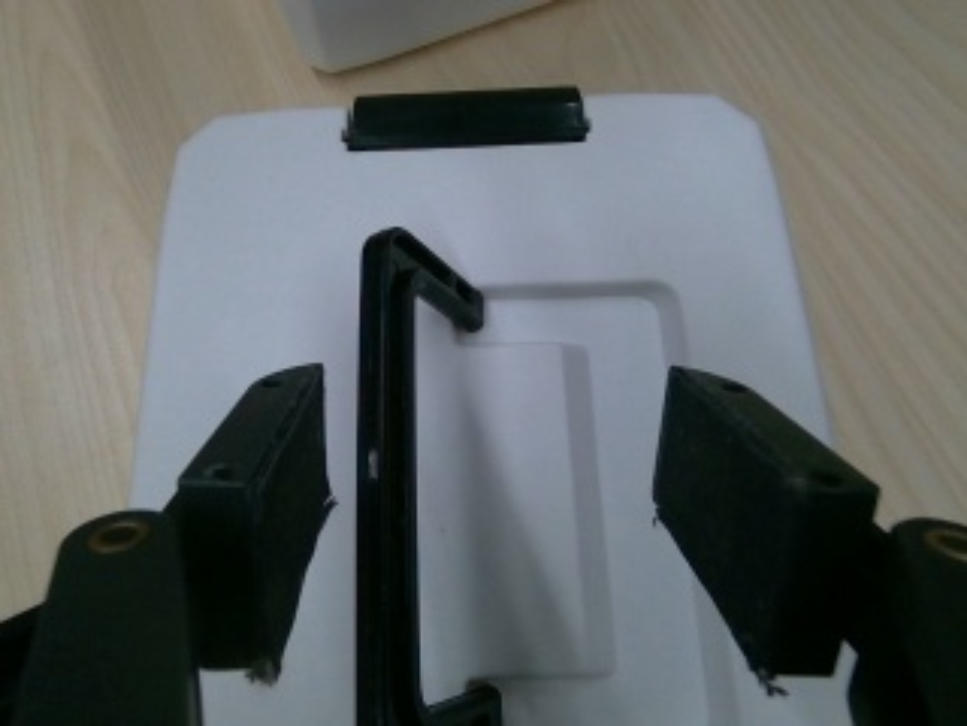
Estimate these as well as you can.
Operator: In this gripper camera view, is the black end latch too wide to fit between fingers that open to 2 inches?
[A] No
[B] Yes
Robot: A
Operator: From where the camera sits, is the black end latch closer or farther than the raised handle at (391, 530)?
[A] farther
[B] closer
Robot: A
Operator: i need to know: does the black end latch go farther from the camera or closer to the camera when it's moved to the black carry handle at (391, 485)?
[A] farther
[B] closer
Robot: B
